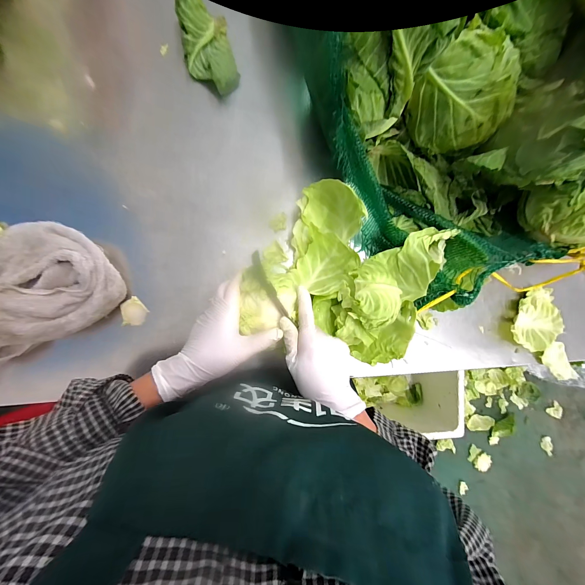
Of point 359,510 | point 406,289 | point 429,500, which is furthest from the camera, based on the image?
point 406,289

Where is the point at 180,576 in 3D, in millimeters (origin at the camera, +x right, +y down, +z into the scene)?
(-53, 136, 128)

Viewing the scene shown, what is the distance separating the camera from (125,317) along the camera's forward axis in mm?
405

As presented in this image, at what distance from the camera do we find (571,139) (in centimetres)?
33.3

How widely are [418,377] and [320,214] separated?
108.5 centimetres

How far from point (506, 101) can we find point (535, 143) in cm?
7.3

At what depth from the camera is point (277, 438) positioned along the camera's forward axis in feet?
0.686

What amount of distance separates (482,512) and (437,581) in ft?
5.426

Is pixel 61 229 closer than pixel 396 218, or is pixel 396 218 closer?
pixel 61 229

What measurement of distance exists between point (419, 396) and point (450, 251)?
3.219 feet

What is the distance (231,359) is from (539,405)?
5.651 feet

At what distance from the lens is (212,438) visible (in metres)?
0.196

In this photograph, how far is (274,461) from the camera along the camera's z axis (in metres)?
0.190

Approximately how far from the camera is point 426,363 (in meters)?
0.461

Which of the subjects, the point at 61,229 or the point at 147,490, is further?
the point at 61,229

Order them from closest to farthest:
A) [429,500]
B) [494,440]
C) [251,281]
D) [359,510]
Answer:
[359,510]
[429,500]
[251,281]
[494,440]

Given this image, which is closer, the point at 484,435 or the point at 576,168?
the point at 576,168

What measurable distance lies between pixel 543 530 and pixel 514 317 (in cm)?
166.3

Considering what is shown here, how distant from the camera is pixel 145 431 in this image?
0.195m

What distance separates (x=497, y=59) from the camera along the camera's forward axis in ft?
1.134

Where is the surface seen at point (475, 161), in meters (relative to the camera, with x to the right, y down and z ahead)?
(0.267, -0.190, 0.389)

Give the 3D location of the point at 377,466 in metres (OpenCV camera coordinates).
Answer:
(0.066, 0.137, 0.210)

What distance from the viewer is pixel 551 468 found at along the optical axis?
132.6 cm
